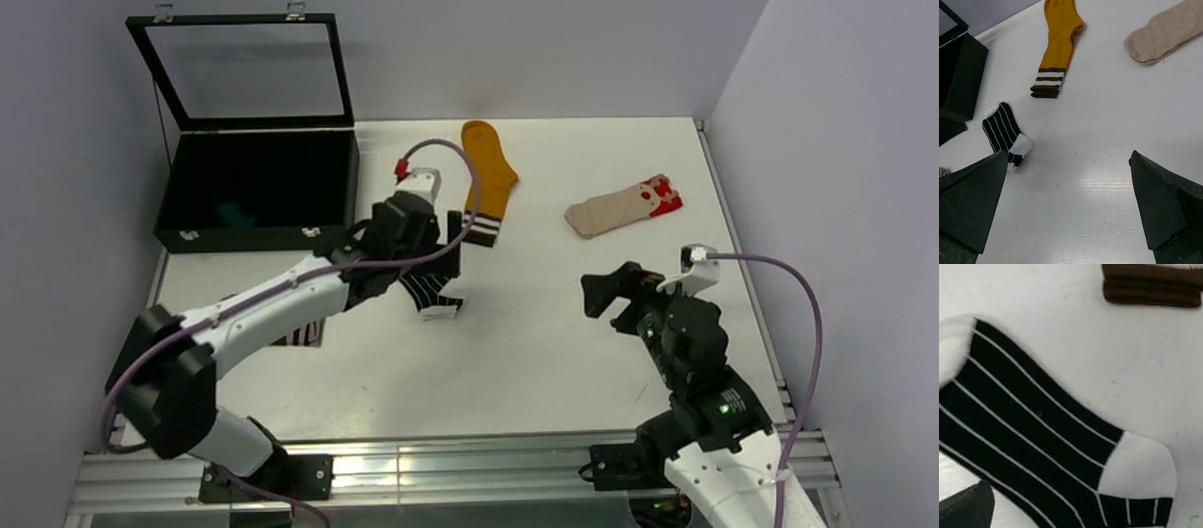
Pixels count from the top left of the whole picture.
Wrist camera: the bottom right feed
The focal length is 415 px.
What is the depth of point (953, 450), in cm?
25.7
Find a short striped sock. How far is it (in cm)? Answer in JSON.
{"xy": [1038, 439], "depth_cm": 26.6}
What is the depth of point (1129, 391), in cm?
28.4
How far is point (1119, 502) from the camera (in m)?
0.272
